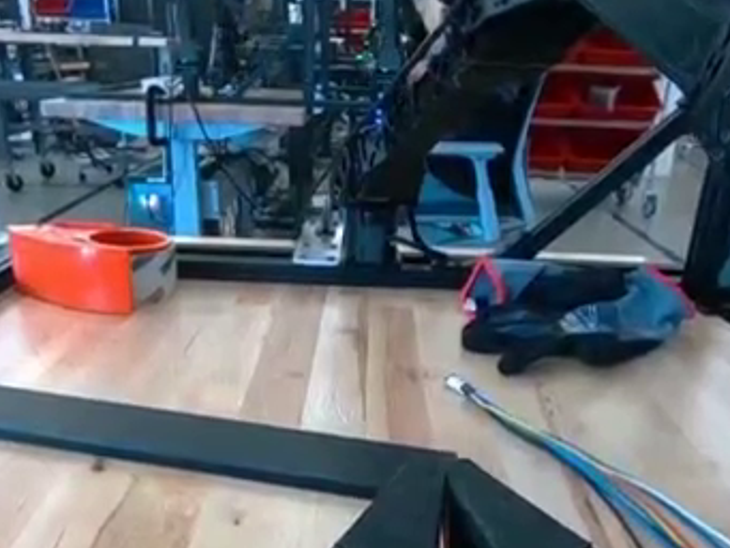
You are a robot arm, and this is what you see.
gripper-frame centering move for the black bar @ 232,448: left by 102 millimetres, down by 137 millimetres
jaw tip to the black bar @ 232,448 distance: 338 millimetres
